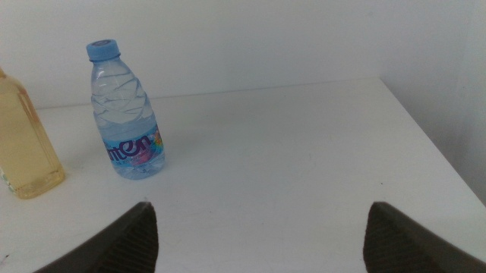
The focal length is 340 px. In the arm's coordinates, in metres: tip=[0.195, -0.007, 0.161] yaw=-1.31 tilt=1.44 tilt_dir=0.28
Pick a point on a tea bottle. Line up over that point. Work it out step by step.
Tea bottle: pixel (22, 144)
Where the gripper would land: below the picture
Error right in the picture: about -0.271 m
Error up in the picture: about 0.250 m
Picture right, in the arm's axes = (cos(yaw), sin(yaw)) = (cos(-1.31), sin(-1.31)) = (0.258, -0.966)
Picture up, in the arm's axes = (-sin(yaw), cos(yaw)) = (0.966, 0.258)
Move = error right * picture right + error up * picture up = -0.271 * (0.258, -0.966) + 0.250 * (0.966, 0.258) = (0.172, 0.326) m
Target = tip + move = (0.195, -0.007) + (0.172, 0.326) = (0.367, 0.319) m
Distance to move = sqrt(0.172^2 + 0.326^2) = 0.369 m
Lined up before moving (within 0.02 m)? 0.369 >= 0.02, so no
